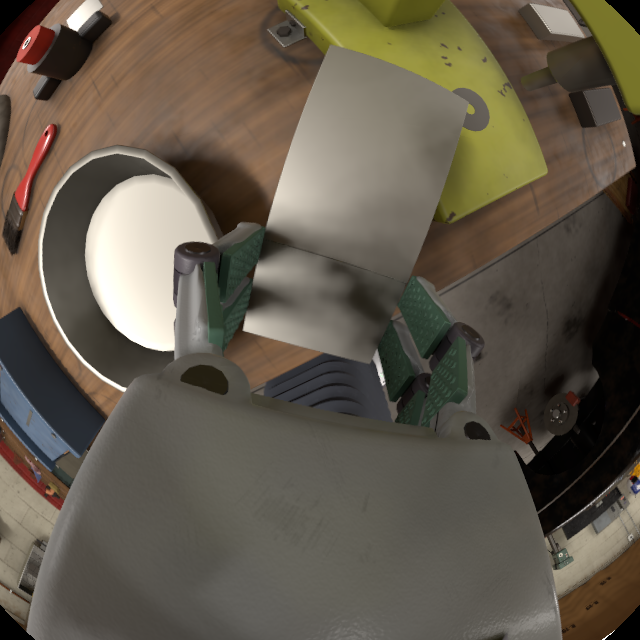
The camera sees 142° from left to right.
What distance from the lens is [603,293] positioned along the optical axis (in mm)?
1153

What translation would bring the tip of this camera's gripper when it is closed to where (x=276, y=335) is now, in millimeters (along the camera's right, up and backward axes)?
(-28, -18, -19)

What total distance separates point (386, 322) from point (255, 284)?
0.076m

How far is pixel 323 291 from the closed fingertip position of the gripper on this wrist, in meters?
0.010

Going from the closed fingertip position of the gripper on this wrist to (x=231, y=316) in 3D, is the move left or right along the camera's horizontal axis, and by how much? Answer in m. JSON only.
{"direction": "left", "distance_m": 0.042}

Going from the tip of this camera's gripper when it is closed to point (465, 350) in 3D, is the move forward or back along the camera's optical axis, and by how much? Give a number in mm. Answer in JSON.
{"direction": "back", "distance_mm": 50}

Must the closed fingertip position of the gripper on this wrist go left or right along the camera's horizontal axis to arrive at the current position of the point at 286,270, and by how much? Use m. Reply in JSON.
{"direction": "left", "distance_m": 0.021}

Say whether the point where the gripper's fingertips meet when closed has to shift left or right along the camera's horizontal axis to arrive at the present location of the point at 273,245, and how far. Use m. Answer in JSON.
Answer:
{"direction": "left", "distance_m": 0.027}

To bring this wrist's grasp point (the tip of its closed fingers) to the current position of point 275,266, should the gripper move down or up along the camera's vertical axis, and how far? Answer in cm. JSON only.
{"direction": "up", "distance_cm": 1.9}

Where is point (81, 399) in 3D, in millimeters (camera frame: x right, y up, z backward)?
(-431, -144, -309)

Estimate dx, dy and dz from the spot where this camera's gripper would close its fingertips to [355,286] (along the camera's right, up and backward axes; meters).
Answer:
(0.016, 0.009, -0.007)

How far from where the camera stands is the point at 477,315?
123.0cm

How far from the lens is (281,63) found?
0.145m

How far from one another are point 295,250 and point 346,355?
69 millimetres

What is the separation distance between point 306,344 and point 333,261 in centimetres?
5.1

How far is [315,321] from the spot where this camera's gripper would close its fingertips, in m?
0.019

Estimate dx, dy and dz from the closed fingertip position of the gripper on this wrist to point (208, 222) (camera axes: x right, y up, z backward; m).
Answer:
(-0.076, 0.055, -0.020)

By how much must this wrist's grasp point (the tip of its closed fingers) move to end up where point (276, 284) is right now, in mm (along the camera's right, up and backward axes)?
(-26, 10, -6)

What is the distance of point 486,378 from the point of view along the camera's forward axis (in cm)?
143.2

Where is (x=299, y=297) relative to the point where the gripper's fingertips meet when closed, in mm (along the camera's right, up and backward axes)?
(-14, 3, -9)
